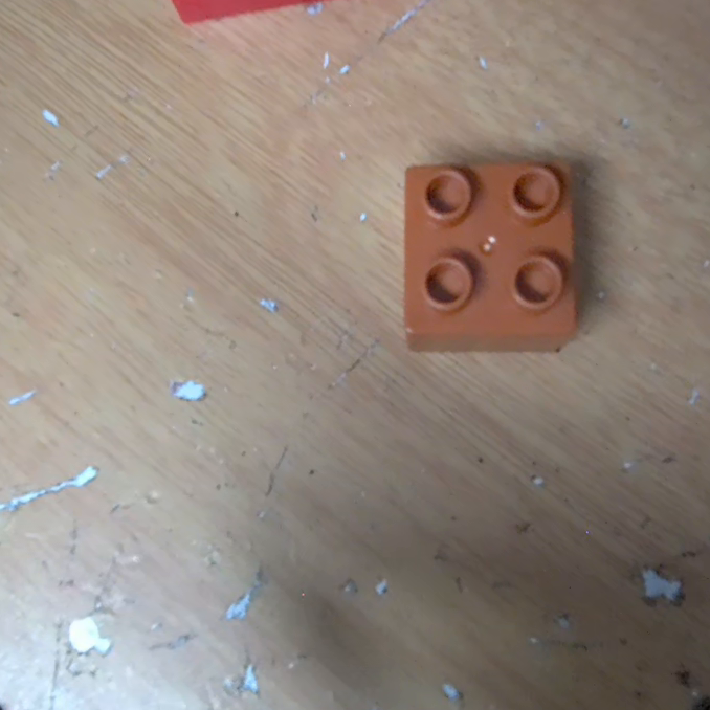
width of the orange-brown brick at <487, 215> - 3.1 centimetres
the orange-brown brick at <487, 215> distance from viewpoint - 13.4 centimetres
